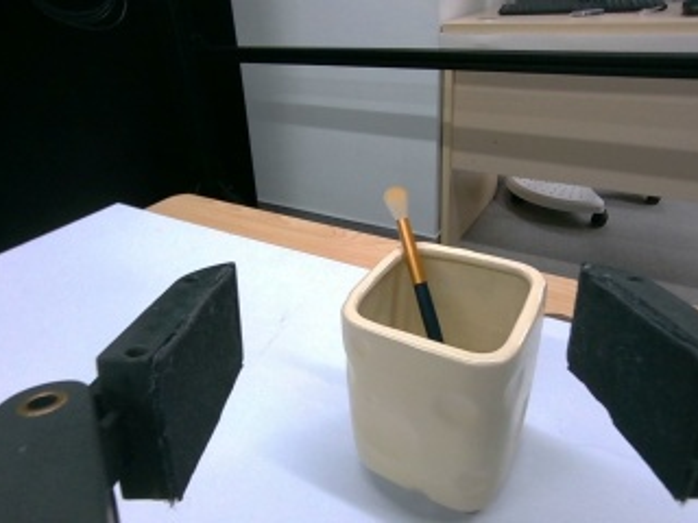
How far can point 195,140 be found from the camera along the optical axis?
1.547 m

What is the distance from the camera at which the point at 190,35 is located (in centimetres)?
139.7

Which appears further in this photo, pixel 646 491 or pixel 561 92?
pixel 561 92

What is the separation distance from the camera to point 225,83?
1.492 m

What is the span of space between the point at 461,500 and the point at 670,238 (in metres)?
1.852

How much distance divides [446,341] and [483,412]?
0.087 m

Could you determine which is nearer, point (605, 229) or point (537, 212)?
point (605, 229)

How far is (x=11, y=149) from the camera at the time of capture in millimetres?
1230

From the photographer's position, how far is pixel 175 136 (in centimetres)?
159.0

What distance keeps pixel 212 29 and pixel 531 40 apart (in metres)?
0.897

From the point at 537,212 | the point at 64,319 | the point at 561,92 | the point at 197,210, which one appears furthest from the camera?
the point at 537,212

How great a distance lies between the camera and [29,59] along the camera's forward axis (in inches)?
47.83

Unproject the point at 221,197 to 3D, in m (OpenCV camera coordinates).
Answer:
(-0.441, -0.223, 1.661)

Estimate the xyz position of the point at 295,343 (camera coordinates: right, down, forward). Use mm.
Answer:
(-40, 62, 361)

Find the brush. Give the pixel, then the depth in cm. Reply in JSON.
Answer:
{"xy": [413, 269], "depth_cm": 24.7}

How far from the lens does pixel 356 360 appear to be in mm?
214

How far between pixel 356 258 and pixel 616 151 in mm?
1034

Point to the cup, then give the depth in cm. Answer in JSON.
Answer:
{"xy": [443, 404], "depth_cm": 19.5}

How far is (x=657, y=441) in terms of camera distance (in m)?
0.072
